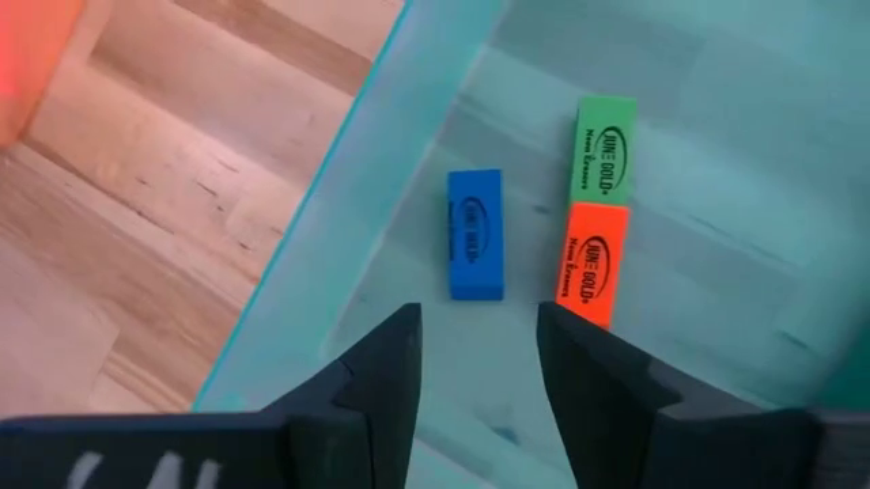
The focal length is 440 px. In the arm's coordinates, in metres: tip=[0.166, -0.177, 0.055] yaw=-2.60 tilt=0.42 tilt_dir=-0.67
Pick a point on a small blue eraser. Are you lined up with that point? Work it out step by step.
Small blue eraser: at (472, 185)
Spot straight below the gripper: (497, 300)
Gap right in the image ≈ -0.009 m
Gap up in the image ≈ 0.043 m
Image right, in the arm's axes = (cos(yaw), sin(yaw)) = (cos(-2.60), sin(-2.60)) = (-0.857, -0.516)
Image up, in the arm's axes = (-sin(yaw), cos(yaw)) = (0.516, -0.857)
Move = gap right × image right + gap up × image up = -0.009 × (-0.857, -0.516) + 0.043 × (0.516, -0.857) = (0.030, -0.032) m
Target = tip + move = (0.166, -0.177) + (0.030, -0.032) = (0.196, -0.209) m
Length of the move = √(0.030² + (-0.032)²) = 0.044 m
Lined up (within 0.02 m)? 0.044 ≥ 0.02, so no
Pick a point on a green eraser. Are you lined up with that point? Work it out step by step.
Green eraser: at (608, 113)
Spot straight below the gripper: (497, 300)
Gap right in the image ≈ 0.040 m
Gap up in the image ≈ 0.069 m
Image right, in the arm's axes = (cos(yaw), sin(yaw)) = (cos(-2.60), sin(-2.60)) = (-0.857, -0.516)
Image up, in the arm's axes = (-sin(yaw), cos(yaw)) = (0.516, -0.857)
Move = gap right × image right + gap up × image up = 0.040 × (-0.857, -0.516) + 0.069 × (0.516, -0.857) = (0.001, -0.080) m
Target = tip + move = (0.166, -0.177) + (0.001, -0.080) = (0.167, -0.257) m
Length of the move = √(0.001² + (-0.080)²) = 0.080 m
Lined up (within 0.02 m)? 0.080 ≥ 0.02, so no
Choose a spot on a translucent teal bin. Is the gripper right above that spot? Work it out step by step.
Translucent teal bin: at (744, 72)
Spot straight below the gripper: (497, 300)
Gap right in the image ≈ 0.092 m
Gap up in the image ≈ 0.085 m
Image right, in the arm's axes = (cos(yaw), sin(yaw)) = (cos(-2.60), sin(-2.60)) = (-0.857, -0.516)
Image up, in the arm's axes = (-sin(yaw), cos(yaw)) = (0.516, -0.857)
Move = gap right × image right + gap up × image up = 0.092 × (-0.857, -0.516) + 0.085 × (0.516, -0.857) = (-0.035, -0.120) m
Target = tip + move = (0.166, -0.177) + (-0.035, -0.120) = (0.131, -0.297) m
Length of the move = √((-0.035)² + (-0.120)²) = 0.125 m
Lined up (within 0.02 m)? 0.125 ≥ 0.02, so no
